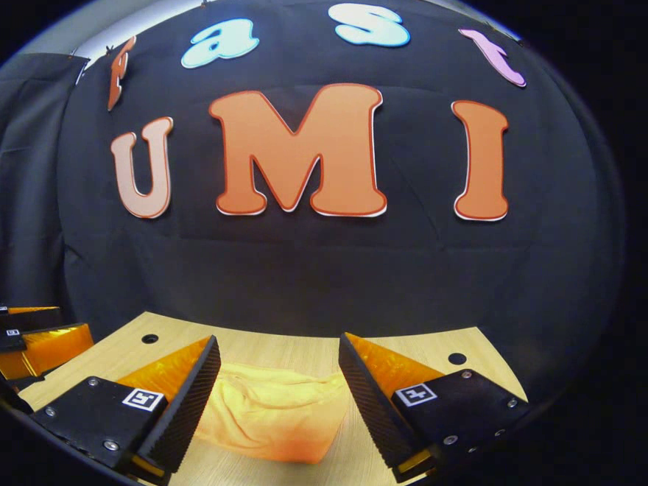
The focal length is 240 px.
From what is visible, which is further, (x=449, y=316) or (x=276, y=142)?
(x=449, y=316)

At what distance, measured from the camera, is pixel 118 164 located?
1.397ft

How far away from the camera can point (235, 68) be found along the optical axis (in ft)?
1.15

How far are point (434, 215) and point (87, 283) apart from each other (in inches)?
39.78

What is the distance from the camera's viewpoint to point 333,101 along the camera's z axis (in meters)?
0.38

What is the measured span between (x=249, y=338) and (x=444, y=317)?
0.53 meters

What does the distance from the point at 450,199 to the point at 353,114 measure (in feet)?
0.89

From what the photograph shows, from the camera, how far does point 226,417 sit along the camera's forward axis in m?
0.28

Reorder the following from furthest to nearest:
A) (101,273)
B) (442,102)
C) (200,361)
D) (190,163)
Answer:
(101,273), (190,163), (442,102), (200,361)

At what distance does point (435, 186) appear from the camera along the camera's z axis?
433 millimetres

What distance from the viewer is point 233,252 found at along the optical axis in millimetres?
509

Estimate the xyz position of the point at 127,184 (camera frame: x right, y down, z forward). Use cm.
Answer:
(-51.0, -18.2, 44.8)

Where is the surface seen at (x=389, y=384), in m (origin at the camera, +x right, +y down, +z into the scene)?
(0.035, 0.074, 0.090)

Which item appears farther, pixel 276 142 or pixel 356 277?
pixel 356 277

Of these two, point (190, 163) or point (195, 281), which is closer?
point (190, 163)

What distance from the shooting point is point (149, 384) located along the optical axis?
0.07 m

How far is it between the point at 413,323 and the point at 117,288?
3.012 feet

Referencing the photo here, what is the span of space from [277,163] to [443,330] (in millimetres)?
650

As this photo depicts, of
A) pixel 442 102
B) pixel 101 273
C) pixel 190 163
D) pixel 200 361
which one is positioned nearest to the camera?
pixel 200 361

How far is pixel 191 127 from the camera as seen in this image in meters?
0.40

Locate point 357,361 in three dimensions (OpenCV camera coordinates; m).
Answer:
(0.022, 0.073, 0.114)

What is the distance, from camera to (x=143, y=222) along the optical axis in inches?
19.17

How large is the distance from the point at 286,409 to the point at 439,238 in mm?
488
